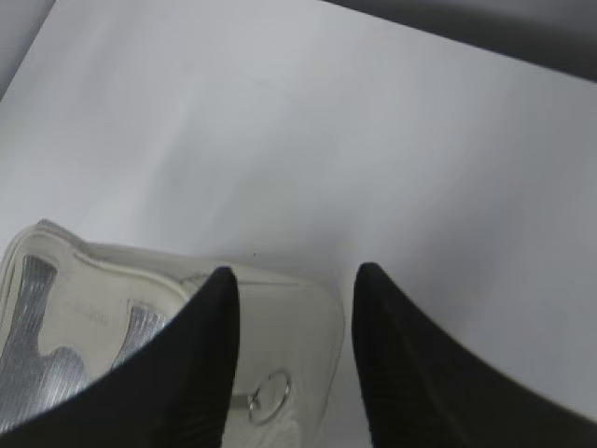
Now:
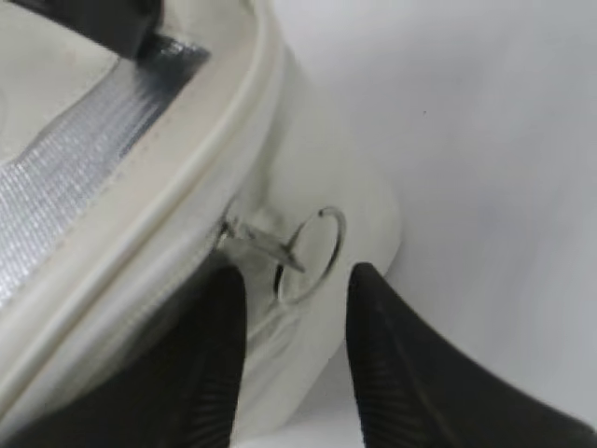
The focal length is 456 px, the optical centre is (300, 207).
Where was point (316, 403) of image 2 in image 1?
out of view
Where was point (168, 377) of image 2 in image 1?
on the gripper
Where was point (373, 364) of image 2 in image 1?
on the gripper
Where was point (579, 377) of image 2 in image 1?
out of view
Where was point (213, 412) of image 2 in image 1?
on the gripper
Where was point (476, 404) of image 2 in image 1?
on the gripper
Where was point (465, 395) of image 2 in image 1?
on the gripper
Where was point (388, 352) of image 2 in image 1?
on the gripper
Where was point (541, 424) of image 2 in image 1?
on the gripper
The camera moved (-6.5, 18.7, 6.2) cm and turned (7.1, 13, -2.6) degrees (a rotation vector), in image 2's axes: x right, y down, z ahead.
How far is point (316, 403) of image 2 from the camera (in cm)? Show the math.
Same point in image 1: out of view, so can't triangulate
Depth by eye ≈ 16.1 cm
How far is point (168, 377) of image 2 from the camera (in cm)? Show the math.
Same point in image 1: it moves with the camera, so can't triangulate
Depth by eye ≈ 7.2 cm
